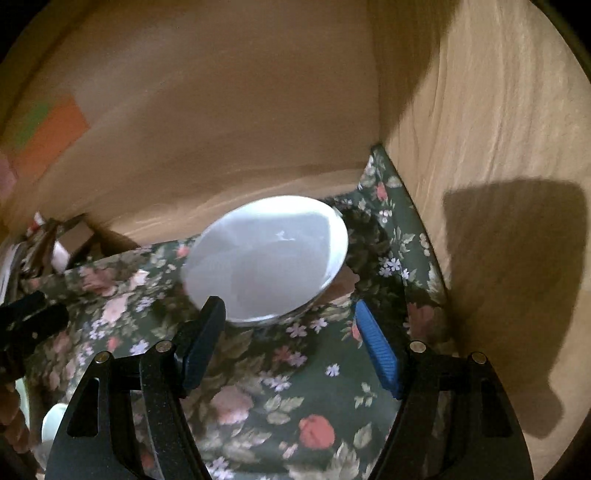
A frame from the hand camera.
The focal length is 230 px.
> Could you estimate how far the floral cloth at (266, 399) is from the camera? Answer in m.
0.145 metres
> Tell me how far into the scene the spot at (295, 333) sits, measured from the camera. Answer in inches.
7.0 inches
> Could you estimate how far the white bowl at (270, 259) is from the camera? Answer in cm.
24.2 centimetres
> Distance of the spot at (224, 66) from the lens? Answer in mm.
153 millimetres
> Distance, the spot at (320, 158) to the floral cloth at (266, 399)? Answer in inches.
9.3 inches
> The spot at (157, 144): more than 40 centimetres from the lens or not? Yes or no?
no
